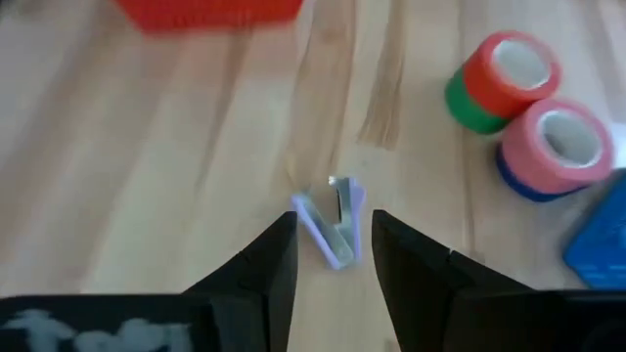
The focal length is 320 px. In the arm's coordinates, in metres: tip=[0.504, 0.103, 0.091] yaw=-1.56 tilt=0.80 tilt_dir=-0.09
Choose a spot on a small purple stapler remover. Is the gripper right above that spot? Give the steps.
Small purple stapler remover: at (333, 227)
Where the gripper would land: (314, 272)
Error right in the picture ≈ 0.010 m
Error up in the picture ≈ 0.026 m
Picture right, in the arm's axes = (cos(yaw), sin(yaw)) = (cos(-1.56), sin(-1.56)) = (0.011, -1.000)
Picture up, in the arm's axes = (-sin(yaw), cos(yaw)) = (1.000, 0.011)
Move = error right × picture right + error up × picture up = 0.010 × (0.011, -1.000) + 0.026 × (1.000, 0.011) = (0.026, -0.010) m
Target = tip + move = (0.504, 0.103) + (0.026, -0.010) = (0.530, 0.093) m
Distance to move = √(0.026² + (-0.010)²) = 0.028 m
Lined up (within 0.02 m)? 0.028 ≥ 0.02, so no
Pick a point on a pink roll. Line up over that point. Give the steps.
Pink roll: at (558, 147)
Where the gripper would land: (314, 272)
Error right in the picture ≈ 0.157 m
Error up in the picture ≈ 0.075 m
Picture right, in the arm's axes = (cos(yaw), sin(yaw)) = (cos(-1.56), sin(-1.56)) = (0.011, -1.000)
Picture up, in the arm's axes = (-sin(yaw), cos(yaw)) = (1.000, 0.011)
Move = error right × picture right + error up × picture up = 0.157 × (0.011, -1.000) + 0.075 × (1.000, 0.011) = (0.077, -0.156) m
Target = tip + move = (0.504, 0.103) + (0.077, -0.156) = (0.581, -0.053) m
Distance to move = √(0.077² + (-0.156)²) = 0.174 m
Lined up before moving (within 0.02 m)? 0.174 ≥ 0.02, so no
